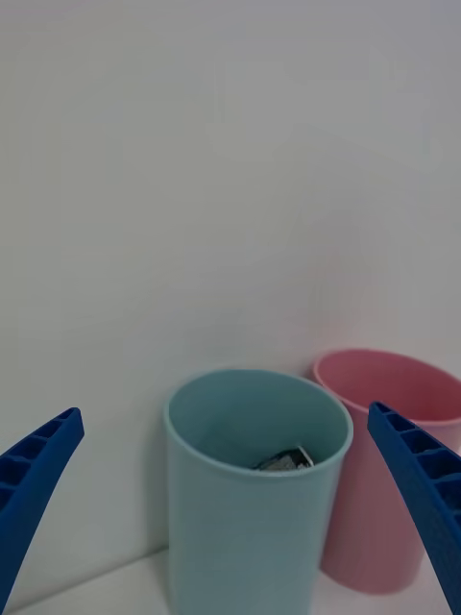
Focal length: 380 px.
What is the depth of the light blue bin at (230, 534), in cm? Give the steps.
Real span ≈ 13.7 cm
Edges: (169, 492), (334, 492)
Span in pixels = 334 - 169 = 165 px
Distance = focal length × real span / span in pixels = 380 × 13.7 / 165 = 31.6 cm
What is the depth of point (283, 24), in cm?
34.2
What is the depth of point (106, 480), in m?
0.381
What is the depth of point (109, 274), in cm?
32.7
